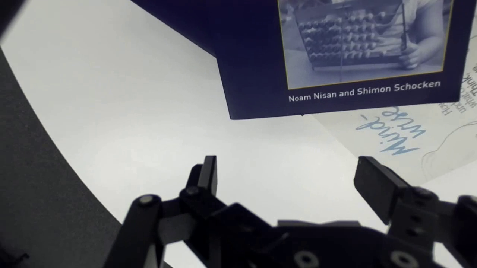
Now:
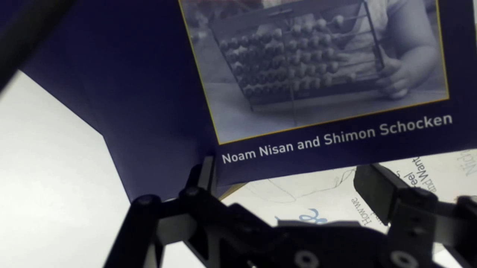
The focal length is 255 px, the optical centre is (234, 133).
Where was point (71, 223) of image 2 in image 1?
[217, 134]
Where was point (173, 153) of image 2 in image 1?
[281, 72]
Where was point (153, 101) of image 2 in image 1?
[265, 39]
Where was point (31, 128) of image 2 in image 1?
[188, 74]
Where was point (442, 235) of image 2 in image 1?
on the gripper
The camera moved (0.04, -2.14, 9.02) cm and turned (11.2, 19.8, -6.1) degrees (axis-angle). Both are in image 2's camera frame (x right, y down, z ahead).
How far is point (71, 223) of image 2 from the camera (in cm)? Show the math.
In image 1: (217, 134)
Lens distortion: small
Without the rotation = (217, 134) rotated by (-11.2, -19.8, 6.1) degrees = (118, 180)
Shift in x = 118 - 71 = 47 px
Pixels from centre = 118 - 234 = -116 px
Depth = (focal length · move right - pixels from centre · move ahead) / shift = (255 · 0.04 - (-116) · 9.02) / 47 = (10.2 - (-1046.32)) / 47 = 1056.52 / 47 = 22.5 cm
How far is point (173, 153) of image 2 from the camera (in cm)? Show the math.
In image 1: (281, 72)
Lens distortion: small
Without the rotation = (281, 72) rotated by (-11.2, -19.8, 6.1) degrees = (195, 124)
Shift in y = 124 - 153 = -29 px
Pixels from centre = 124 - 133 = -9 px
Depth = (focal length · move down - pixels from centre · move ahead) / shift = (255 · (-2.14) - (-9) · 9.02) / (-29) = (-545.7 - (-81.18)) / (-29) = -464.52 / (-29) = 16.0 cm
